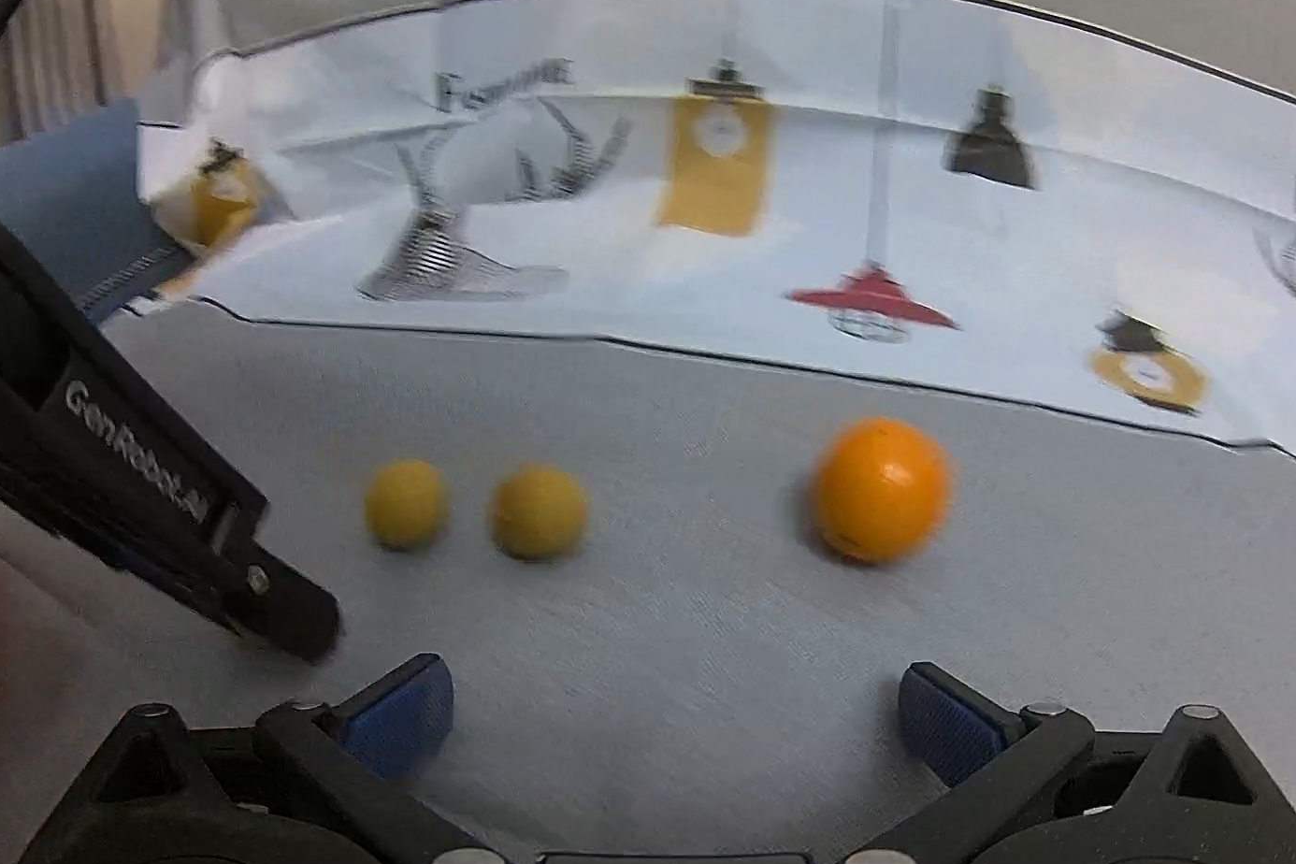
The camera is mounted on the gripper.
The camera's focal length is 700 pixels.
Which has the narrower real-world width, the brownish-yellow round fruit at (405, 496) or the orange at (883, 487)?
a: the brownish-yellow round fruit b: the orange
a
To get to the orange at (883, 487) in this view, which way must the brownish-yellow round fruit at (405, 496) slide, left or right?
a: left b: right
b
